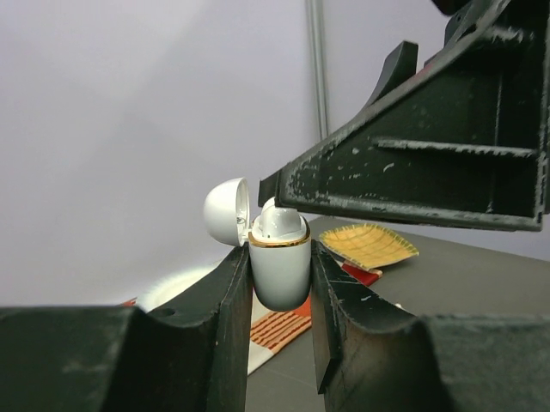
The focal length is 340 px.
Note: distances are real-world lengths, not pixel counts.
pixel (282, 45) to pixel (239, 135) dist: 28.0 cm
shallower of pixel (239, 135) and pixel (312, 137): pixel (239, 135)
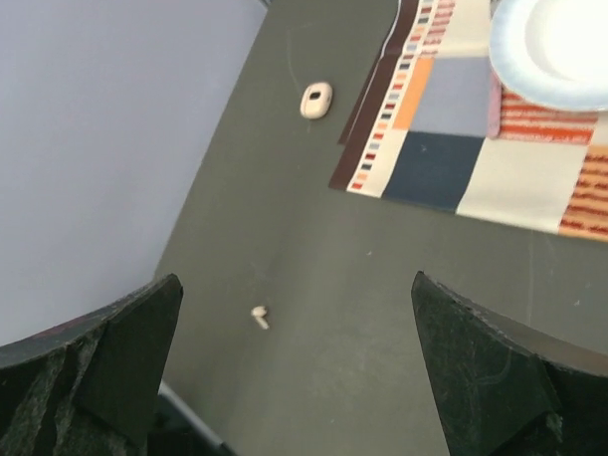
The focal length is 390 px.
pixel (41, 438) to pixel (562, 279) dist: 36.9 cm
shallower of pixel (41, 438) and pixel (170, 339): pixel (41, 438)
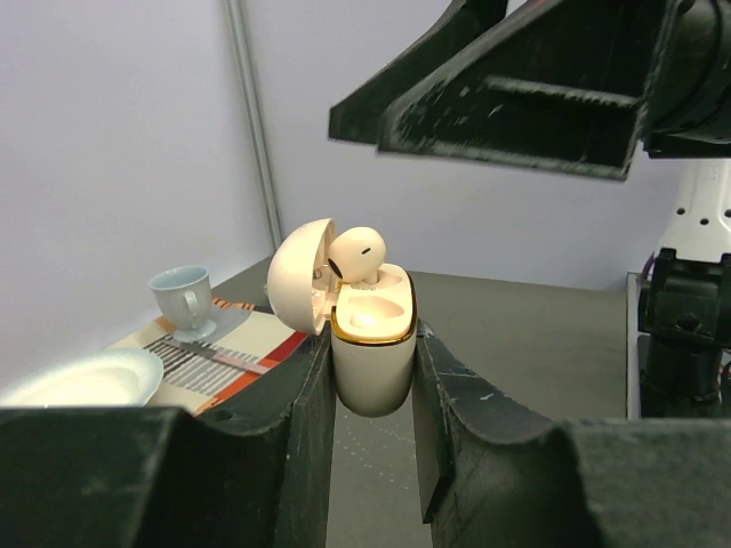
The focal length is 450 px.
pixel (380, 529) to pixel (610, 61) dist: 35.8 cm
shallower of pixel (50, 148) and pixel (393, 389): pixel (393, 389)
